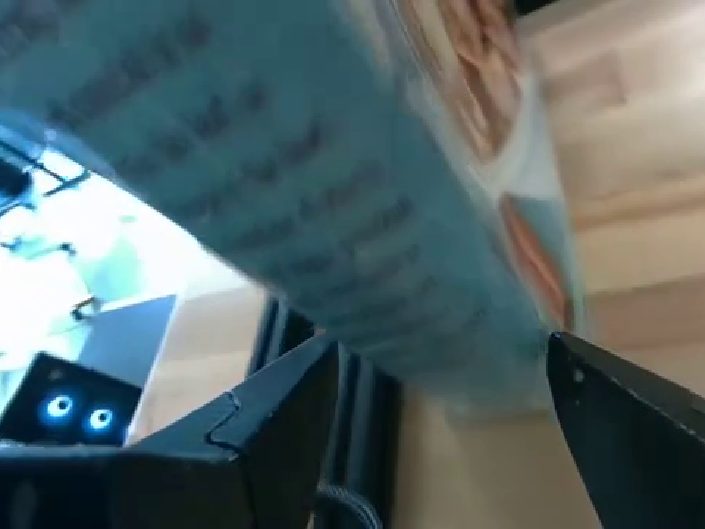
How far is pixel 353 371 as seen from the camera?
0.186m

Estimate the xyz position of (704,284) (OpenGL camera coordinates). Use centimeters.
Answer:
(11.6, -0.6, -14.4)

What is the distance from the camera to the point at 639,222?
16.8 cm

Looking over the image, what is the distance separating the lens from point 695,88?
0.178 meters

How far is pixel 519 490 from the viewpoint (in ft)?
0.496

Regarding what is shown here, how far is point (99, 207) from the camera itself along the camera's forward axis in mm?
3053

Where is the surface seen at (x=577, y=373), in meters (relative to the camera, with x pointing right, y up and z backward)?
(0.043, -0.021, -0.086)

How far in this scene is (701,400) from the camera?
2.62 inches

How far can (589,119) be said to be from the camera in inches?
8.02

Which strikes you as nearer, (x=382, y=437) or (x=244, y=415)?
(x=244, y=415)

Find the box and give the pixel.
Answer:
[353, 191]

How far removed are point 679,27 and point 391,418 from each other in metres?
0.211

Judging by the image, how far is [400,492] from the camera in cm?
17.7

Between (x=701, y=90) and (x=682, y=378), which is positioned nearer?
(x=682, y=378)

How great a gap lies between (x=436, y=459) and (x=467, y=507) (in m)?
0.021

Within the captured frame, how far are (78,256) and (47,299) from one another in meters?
0.282

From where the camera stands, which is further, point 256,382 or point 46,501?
point 256,382

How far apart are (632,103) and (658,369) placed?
0.118 m
